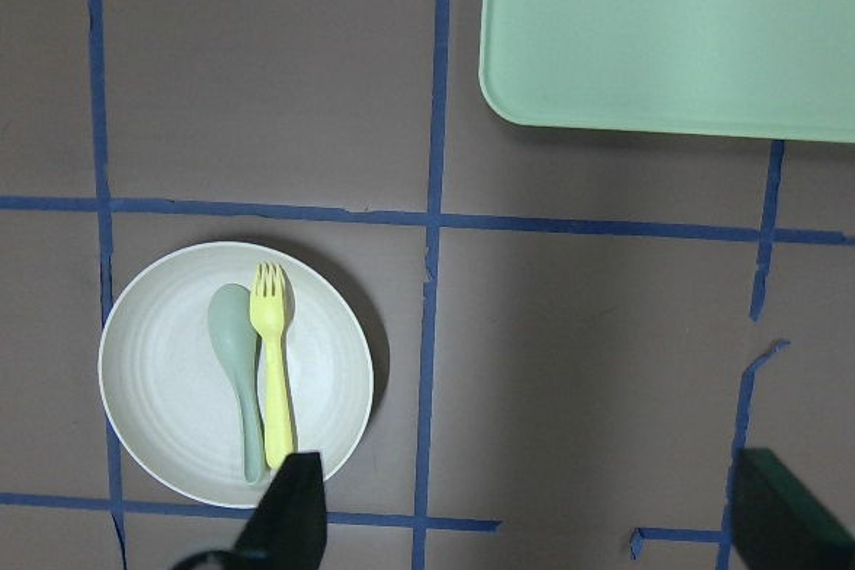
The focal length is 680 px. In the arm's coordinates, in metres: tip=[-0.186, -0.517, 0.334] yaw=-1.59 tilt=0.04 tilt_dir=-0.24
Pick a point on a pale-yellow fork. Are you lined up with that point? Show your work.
Pale-yellow fork: at (272, 364)
Where the gripper would land: (500, 278)
Error right in the picture: about -0.165 m
Error up in the picture: about -0.058 m
Picture right, in the arm's axes = (cos(yaw), sin(yaw)) = (cos(-1.59), sin(-1.59)) = (-0.019, -1.000)
Picture up, in the arm's axes = (-sin(yaw), cos(yaw)) = (1.000, -0.019)
Move = error right * picture right + error up * picture up = -0.165 * (-0.019, -1.000) + (-0.058) * (1.000, -0.019) = (-0.055, 0.166) m
Target = tip + move = (-0.186, -0.517) + (-0.055, 0.166) = (-0.241, -0.351) m
Distance to move = sqrt((-0.055)^2 + 0.166^2) = 0.175 m
Lined up (within 0.02 m)? 0.175 >= 0.02, so no
